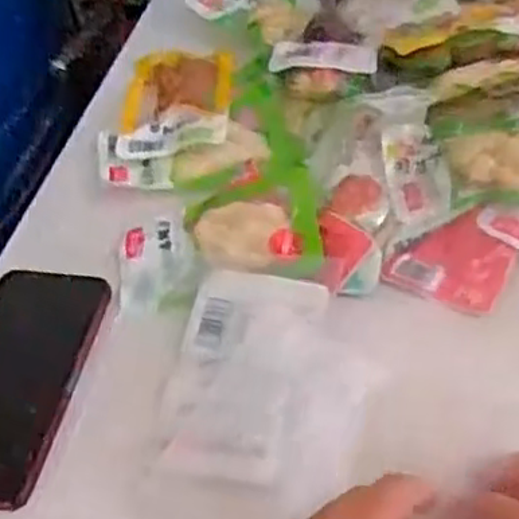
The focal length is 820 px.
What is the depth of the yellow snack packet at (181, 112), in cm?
64.2
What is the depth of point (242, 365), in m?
0.488
